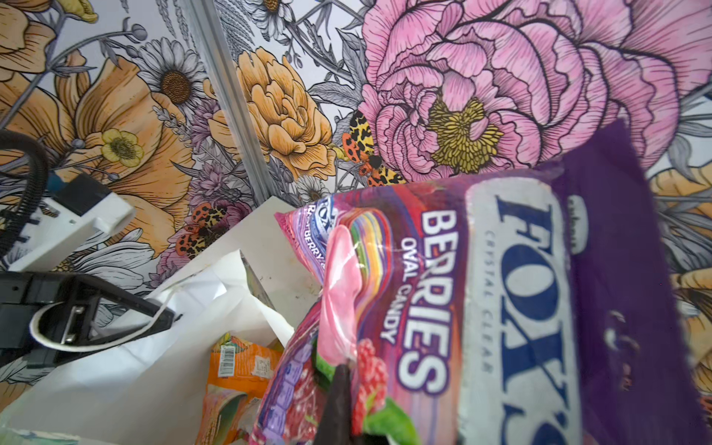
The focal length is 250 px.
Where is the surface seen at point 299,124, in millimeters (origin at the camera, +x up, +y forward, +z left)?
(208, 499, 99)

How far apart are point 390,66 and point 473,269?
1.113ft

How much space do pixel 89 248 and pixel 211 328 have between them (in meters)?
0.376

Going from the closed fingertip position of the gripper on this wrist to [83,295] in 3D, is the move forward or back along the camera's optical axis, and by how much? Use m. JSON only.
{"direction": "forward", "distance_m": 0.114}

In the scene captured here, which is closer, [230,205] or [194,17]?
[194,17]

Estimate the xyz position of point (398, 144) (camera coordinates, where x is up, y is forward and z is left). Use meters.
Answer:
(0.132, 0.388, -0.078)

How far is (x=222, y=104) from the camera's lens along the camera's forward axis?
1.804 ft

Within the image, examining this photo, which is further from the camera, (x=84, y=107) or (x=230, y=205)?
(x=230, y=205)

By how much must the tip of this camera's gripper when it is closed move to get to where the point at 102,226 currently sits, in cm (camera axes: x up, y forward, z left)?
(5.9, 12.9, 22.0)

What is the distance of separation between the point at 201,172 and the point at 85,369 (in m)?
0.452

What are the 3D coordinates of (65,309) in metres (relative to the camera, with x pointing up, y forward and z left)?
(-0.054, 0.197, 0.225)

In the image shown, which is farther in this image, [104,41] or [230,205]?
[230,205]

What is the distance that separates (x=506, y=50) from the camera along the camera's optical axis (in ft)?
0.823

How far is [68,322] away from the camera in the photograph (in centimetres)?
19.8

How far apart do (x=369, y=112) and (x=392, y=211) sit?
1.144 feet

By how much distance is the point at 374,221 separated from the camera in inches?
3.34

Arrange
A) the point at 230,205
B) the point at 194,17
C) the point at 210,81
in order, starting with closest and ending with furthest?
the point at 194,17 < the point at 210,81 < the point at 230,205

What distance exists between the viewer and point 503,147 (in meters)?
0.303

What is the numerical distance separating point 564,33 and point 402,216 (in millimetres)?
276

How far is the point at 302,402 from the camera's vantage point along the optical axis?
9.7 cm

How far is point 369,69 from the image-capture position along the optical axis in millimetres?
345

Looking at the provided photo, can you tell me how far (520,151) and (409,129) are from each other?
14.3 centimetres

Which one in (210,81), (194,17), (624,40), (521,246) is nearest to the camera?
(521,246)

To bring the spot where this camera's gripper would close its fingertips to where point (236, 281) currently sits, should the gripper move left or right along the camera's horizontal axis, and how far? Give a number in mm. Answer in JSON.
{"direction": "left", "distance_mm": 127}

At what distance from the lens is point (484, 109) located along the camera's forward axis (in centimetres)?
29.1

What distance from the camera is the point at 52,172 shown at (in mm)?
388

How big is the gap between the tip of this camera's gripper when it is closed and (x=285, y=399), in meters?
0.029
